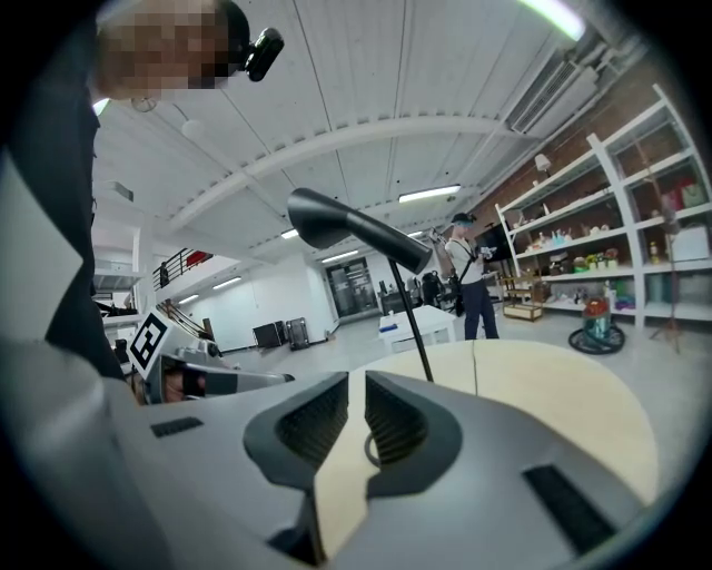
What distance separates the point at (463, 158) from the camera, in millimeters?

Maybe 2220 millimeters.

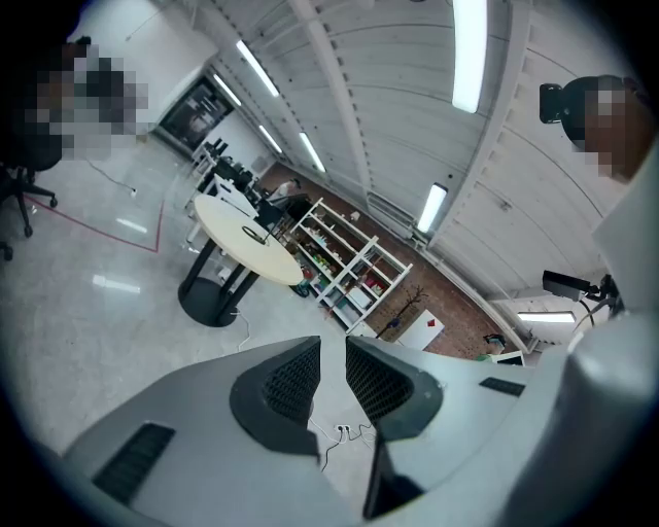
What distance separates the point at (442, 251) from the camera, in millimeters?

Maybe 3193 millimeters.

